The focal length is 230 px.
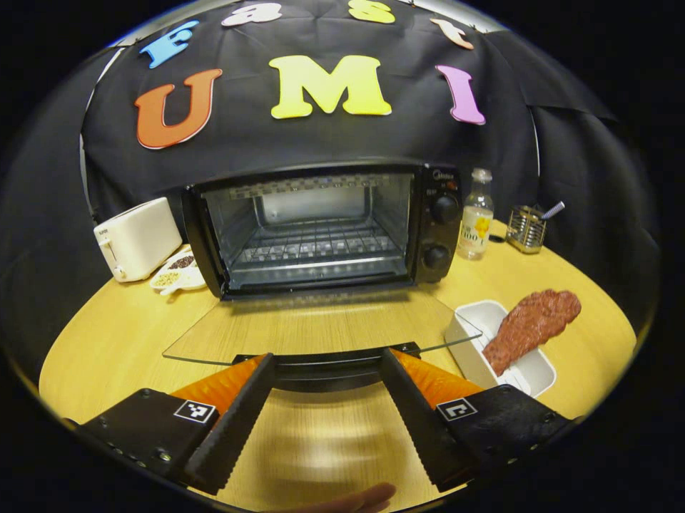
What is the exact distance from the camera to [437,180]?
0.750 feet

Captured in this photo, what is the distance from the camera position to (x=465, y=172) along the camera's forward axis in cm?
62.6

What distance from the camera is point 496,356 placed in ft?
0.504

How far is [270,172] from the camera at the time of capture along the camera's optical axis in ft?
0.700

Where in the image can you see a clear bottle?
(477, 214)

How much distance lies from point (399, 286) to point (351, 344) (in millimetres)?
115

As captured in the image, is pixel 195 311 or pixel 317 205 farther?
pixel 317 205

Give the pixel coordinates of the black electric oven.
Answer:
(317,228)

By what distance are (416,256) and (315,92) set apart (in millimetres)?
587

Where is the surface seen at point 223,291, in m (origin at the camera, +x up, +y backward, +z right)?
(-0.055, -0.281, -0.164)

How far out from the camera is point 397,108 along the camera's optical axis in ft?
1.726

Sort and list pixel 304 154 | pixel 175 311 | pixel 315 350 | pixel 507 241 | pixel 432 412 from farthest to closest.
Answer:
pixel 304 154 > pixel 507 241 > pixel 175 311 > pixel 315 350 > pixel 432 412

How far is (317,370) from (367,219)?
37.3 centimetres

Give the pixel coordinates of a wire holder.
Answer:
(526, 228)

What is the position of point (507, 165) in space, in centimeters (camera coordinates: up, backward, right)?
(38.3, -61.4, 61.8)

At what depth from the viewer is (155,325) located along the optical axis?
0.248 meters

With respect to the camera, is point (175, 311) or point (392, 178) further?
point (175, 311)

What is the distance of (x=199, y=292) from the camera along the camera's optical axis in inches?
13.15

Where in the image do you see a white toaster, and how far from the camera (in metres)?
(135, 239), 0.328 metres

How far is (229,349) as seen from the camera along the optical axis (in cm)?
22.7

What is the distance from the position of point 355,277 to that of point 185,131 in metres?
0.663

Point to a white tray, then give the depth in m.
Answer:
(472,317), 0.228 m
